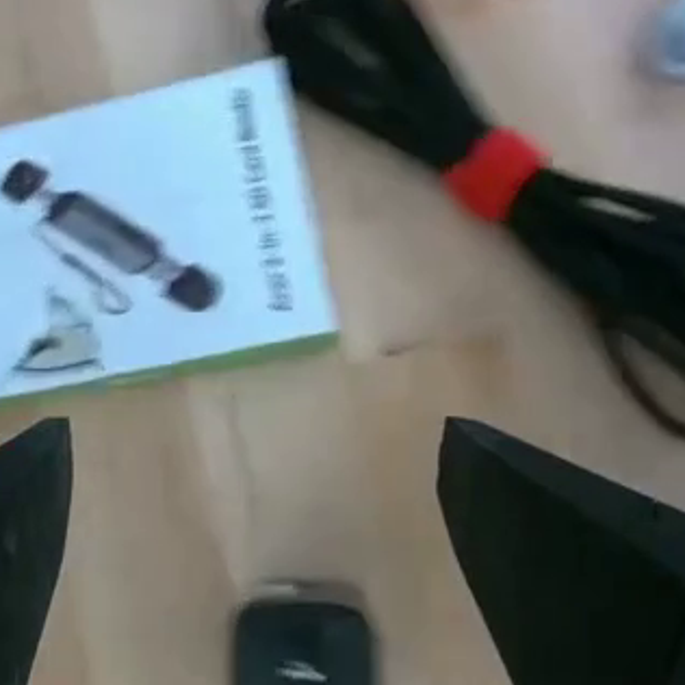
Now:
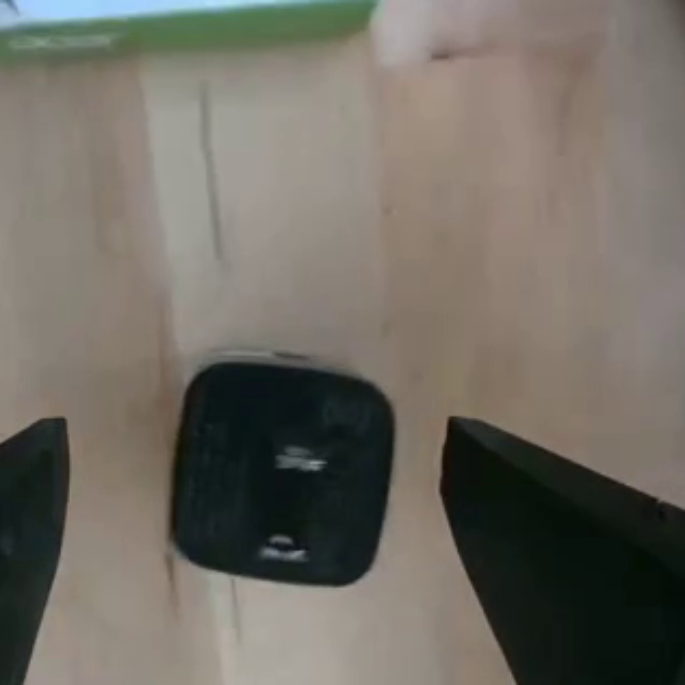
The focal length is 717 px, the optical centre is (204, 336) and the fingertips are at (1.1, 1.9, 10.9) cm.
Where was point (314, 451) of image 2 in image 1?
[321, 669]
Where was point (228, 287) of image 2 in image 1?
[261, 531]
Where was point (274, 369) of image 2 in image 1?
[290, 606]
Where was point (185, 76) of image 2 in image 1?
[217, 389]
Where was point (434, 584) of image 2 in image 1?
out of view
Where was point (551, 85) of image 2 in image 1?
[473, 366]
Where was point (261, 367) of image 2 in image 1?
[281, 605]
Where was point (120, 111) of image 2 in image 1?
[175, 417]
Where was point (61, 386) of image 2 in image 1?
[151, 617]
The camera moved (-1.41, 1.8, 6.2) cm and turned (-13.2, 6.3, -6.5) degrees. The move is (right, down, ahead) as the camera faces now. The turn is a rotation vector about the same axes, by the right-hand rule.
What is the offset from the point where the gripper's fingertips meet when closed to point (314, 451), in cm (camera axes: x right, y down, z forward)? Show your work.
Same point in image 1: (321, 669)
Lens distortion: small
With the camera's turn undone = (321, 669) rotated by (13.2, -6.3, 6.5) degrees = (209, 488)
Shift in x = 209 - 314 = -105 px
Pixels from centre = 209 - 204 = 5 px
Depth = (focal length × move right - pixels from centre × move ahead) / shift = (717 × (-1.41) - 5 × 6.2) / (-105) = (-1010.97 - 31) / (-105) = -1041.97 / (-105) = 9.9 cm
Right of the camera = (x - centre x) × depth / focal length = (314 - 204) × 9.9 / 717 = 1.5 cm
Down from the camera = (y - centre y) × depth / focal length = (451 - 336) × 9.9 / 717 = 1.6 cm
From the fingertips = (right, down, depth) - fingertips = (1.5, 1.6, 9.9) - (1.1, 1.9, 10.9) = (0.4, -0.3, -1.0) cm
If I closed now, would that point be between the fingertips? yes
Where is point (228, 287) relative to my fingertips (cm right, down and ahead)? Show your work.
Same point in image 1: (261, 531)
Lens distortion: small
With the camera's turn undone = (261, 531) rotated by (13.2, -6.3, 6.5) degrees = (169, 362)
Shift in y = 362 - 287 = 75 px
Pixels from centre = 362 - 336 = 26 px
Depth = (focal length × move down - pixels from centre × move ahead) / shift = (717 × 1.8 - 26 × 6.2) / 75 = (1290.6 - 161.2) / 75 = 1129.4 / 75 = 15.1 cm
Right of the camera = (x - centre x) × depth / focal length = (228 - 204) × 15.1 / 717 = 0.5 cm
Down from the camera = (y - centre y) × depth / focal length = (287 - 336) × 15.1 / 717 = -1.0 cm
From the fingertips = (right, down, depth) - fingertips = (0.5, -1.0, 15.1) - (1.1, 1.9, 10.9) = (-0.6, -2.9, 4.2) cm
If I closed now, would that point be between the fingertips? no
